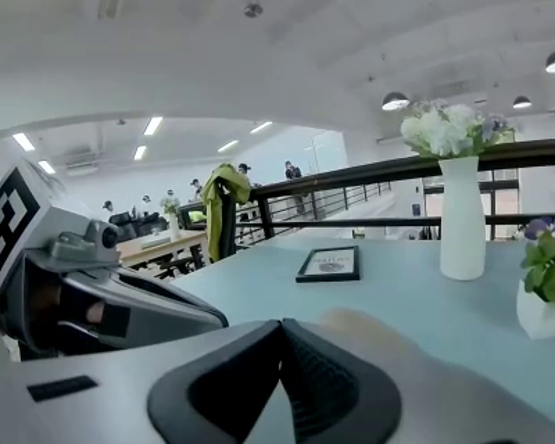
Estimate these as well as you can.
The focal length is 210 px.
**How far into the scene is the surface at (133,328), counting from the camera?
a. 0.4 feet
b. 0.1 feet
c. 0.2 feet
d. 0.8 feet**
a

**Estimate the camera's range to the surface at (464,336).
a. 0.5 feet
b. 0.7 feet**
b

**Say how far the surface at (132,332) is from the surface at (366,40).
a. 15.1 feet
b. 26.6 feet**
a

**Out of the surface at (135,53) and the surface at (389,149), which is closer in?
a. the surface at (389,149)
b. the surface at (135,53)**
b

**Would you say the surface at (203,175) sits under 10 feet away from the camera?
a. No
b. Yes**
a

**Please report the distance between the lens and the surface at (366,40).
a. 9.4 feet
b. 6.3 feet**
a

